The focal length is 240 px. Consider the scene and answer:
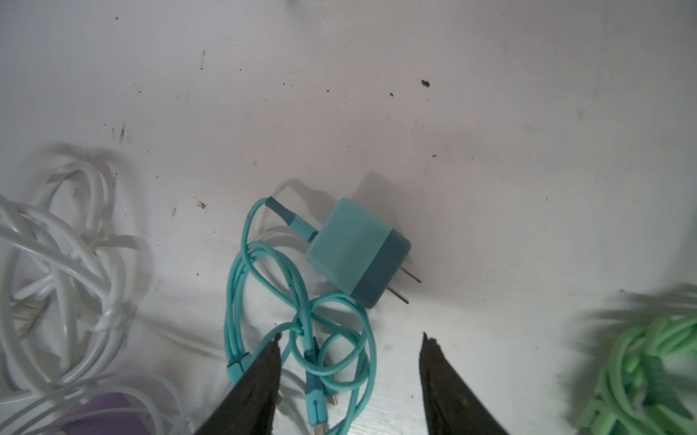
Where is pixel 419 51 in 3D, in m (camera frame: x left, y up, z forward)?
(-0.049, 0.101, 0.164)

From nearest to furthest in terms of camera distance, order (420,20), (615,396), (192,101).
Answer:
(615,396) < (420,20) < (192,101)

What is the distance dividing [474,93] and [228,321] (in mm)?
207

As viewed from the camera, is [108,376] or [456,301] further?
[108,376]

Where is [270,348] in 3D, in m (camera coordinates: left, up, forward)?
(0.027, -0.046, 0.087)

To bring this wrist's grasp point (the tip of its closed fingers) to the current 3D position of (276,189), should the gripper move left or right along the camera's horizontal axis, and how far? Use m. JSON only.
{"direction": "left", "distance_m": 0.049}

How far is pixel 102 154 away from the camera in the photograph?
0.663ft

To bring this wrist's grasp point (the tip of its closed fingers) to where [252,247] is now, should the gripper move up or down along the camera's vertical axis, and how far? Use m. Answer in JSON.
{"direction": "up", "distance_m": 0.029}

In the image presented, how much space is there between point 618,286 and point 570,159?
69 mm

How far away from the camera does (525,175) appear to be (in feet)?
0.474

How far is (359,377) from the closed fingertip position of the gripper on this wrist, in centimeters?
6.0

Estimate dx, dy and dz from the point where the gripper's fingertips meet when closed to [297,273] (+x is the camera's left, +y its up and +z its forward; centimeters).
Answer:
(2.9, 1.6, 5.5)

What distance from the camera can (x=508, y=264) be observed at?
5.55 inches

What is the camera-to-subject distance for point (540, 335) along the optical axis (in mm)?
135

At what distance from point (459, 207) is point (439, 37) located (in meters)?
0.108

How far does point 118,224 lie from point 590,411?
318 millimetres

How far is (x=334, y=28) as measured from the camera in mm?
178

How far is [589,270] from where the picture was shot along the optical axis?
13.4cm

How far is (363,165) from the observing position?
0.533ft

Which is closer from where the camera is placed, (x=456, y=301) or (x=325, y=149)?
(x=456, y=301)

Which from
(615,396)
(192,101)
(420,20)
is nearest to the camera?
(615,396)

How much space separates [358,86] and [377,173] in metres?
0.060

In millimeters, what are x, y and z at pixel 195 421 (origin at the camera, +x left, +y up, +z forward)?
(102, -131, 163)

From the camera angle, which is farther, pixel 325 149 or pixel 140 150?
pixel 140 150

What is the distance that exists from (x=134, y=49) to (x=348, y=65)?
190 mm

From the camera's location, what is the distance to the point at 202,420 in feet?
0.532

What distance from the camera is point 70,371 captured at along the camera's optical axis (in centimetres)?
18.3
